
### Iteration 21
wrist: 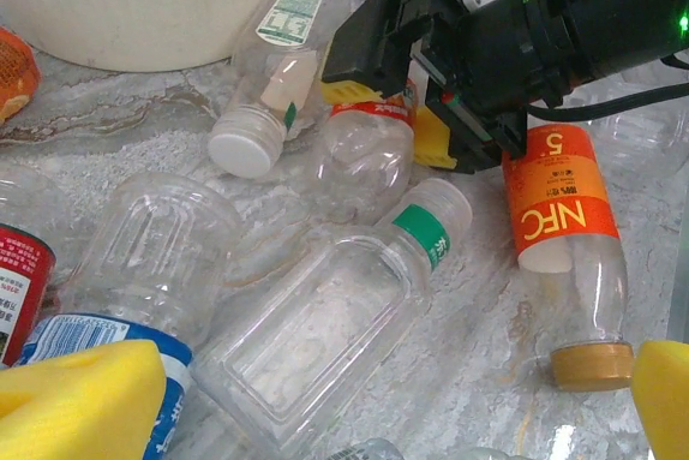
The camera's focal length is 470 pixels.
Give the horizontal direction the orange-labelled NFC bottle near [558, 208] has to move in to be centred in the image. left

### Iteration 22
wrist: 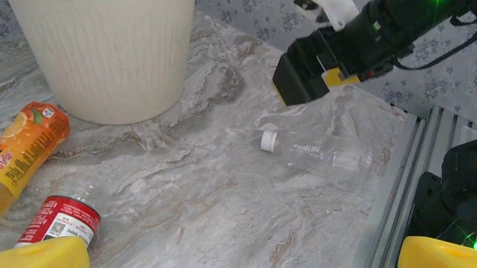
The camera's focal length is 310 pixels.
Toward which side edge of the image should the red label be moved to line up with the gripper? right
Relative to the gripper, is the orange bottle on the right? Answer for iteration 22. no
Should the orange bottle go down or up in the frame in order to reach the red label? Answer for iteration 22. down
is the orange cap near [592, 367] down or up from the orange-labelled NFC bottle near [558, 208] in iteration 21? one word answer down
